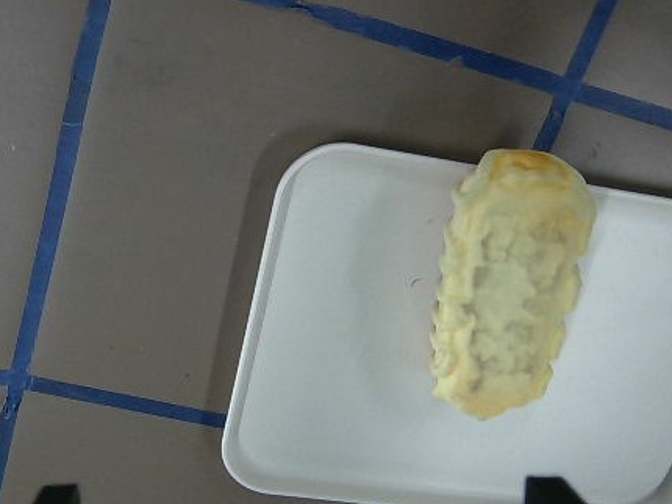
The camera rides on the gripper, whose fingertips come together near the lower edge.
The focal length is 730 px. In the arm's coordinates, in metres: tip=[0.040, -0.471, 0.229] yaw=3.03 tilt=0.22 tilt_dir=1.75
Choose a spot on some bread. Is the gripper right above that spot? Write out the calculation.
Bread: pixel (519, 227)
Going straight down, the gripper lands at: (236, 204)
Gap right in the image ≈ 0.130 m
Gap up in the image ≈ -0.003 m
Image right, in the arm's axes = (cos(yaw), sin(yaw)) = (cos(3.03), sin(3.03)) = (-0.994, 0.111)
Image up, in the arm's axes = (-sin(yaw), cos(yaw)) = (-0.111, -0.994)
Move = gap right × image right + gap up × image up = 0.130 × (-0.994, 0.111) + (-0.003) × (-0.111, -0.994) = (-0.129, 0.017) m
Target = tip + move = (0.040, -0.471) + (-0.129, 0.017) = (-0.089, -0.454) m
Length of the move = √((-0.129)² + 0.017²) = 0.130 m
Lined up (within 0.02 m)? 0.130 ≥ 0.02, so no
